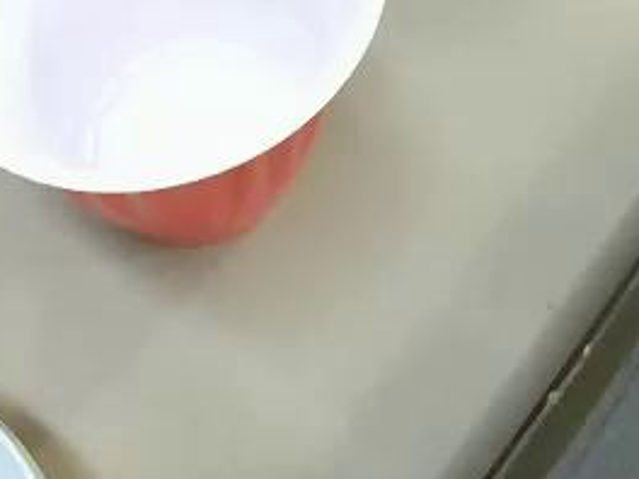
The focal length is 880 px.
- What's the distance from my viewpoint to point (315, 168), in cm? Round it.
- The camera is 27 cm from point (315, 168).
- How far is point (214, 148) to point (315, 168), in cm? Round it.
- Roughly 3 cm in a straight line.
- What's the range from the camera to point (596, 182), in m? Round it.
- Around 0.27 m.
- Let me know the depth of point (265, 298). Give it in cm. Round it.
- About 26 cm from the camera.
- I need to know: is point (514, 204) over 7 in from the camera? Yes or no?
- yes
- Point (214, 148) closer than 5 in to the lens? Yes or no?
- no
